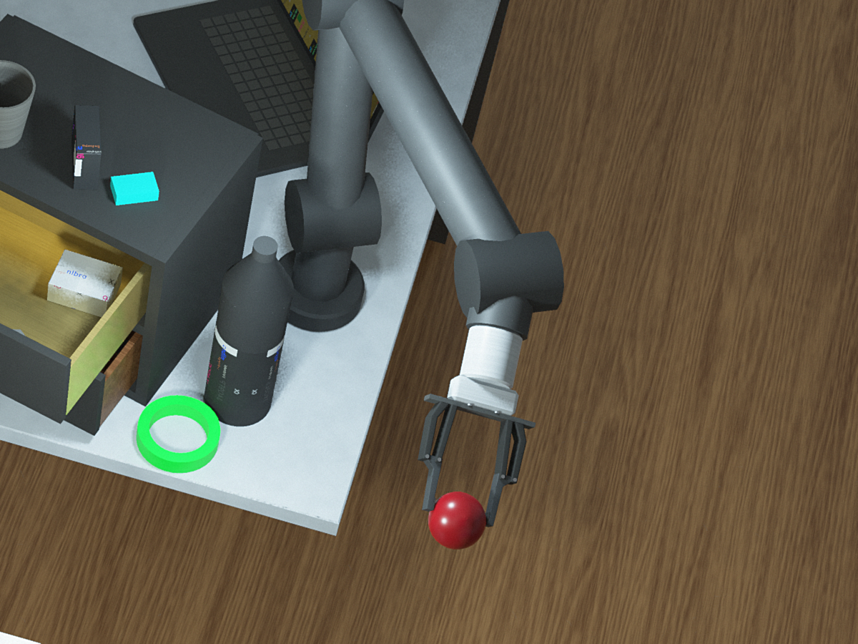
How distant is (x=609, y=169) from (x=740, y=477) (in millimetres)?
691

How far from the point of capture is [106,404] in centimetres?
330.0

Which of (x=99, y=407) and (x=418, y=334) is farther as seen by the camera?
(x=418, y=334)

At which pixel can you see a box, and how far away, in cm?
(84,283), 323.8 cm

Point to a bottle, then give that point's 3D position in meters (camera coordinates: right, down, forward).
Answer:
(249, 336), at (-0.221, 0.018, 3.234)

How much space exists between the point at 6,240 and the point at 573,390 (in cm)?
140.0

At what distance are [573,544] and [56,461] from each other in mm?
842

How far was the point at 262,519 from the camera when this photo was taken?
4.181 m

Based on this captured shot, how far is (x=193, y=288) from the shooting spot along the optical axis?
3325mm

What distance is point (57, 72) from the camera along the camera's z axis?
331.6 cm

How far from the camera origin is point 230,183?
10.695 feet

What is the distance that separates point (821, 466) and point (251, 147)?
4.985 ft

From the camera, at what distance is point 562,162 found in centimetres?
477.4

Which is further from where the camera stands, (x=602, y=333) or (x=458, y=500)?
(x=602, y=333)

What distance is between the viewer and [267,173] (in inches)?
143.68

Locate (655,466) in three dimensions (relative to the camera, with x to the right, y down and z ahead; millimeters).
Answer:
(377, 240, 4377)

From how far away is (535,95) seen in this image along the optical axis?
15.977 ft

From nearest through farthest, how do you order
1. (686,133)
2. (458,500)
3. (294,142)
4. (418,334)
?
(458,500), (294,142), (418,334), (686,133)

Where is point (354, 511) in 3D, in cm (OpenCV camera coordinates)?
(-11.9, 30.5, 421.9)
